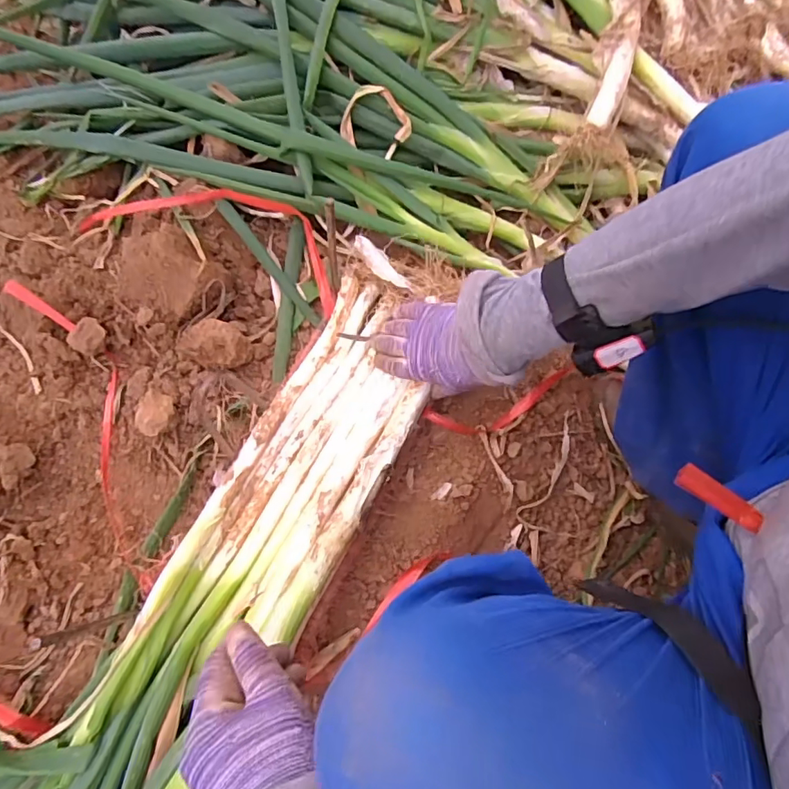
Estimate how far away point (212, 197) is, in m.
0.648
